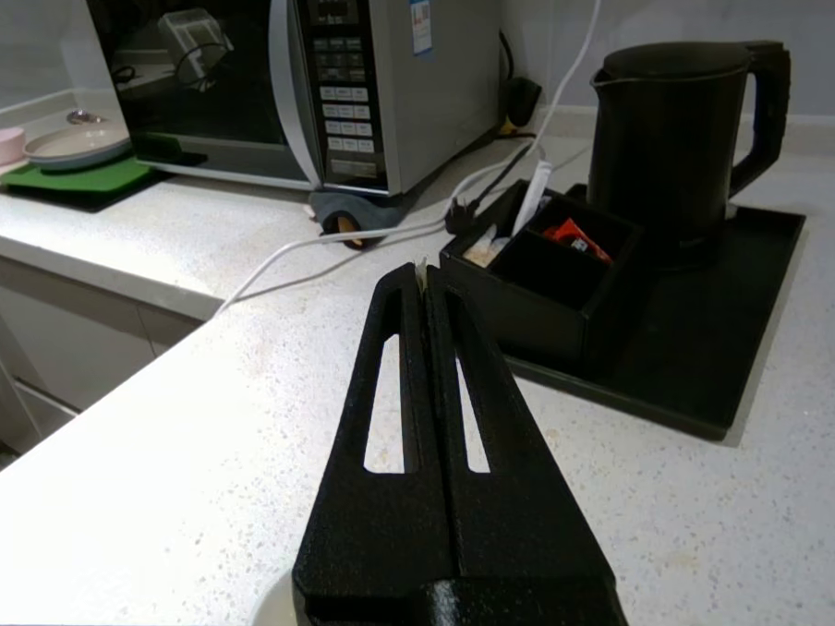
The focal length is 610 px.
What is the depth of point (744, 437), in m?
0.403
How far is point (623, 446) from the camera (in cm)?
40.9
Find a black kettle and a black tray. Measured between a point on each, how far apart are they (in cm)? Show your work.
Black kettle: at (669, 85), depth: about 49.0 cm
Black tray: at (673, 380), depth: about 44.6 cm
Gap in the image plane: about 23.9 cm
Depth gap = 49.0 - 44.6 = 4.4 cm
Straight-line distance = sqrt(gap in the image plane^2 + depth gap^2) = sqrt(23.9^2 + 4.4^2) = 24.3 cm
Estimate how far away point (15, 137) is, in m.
1.133
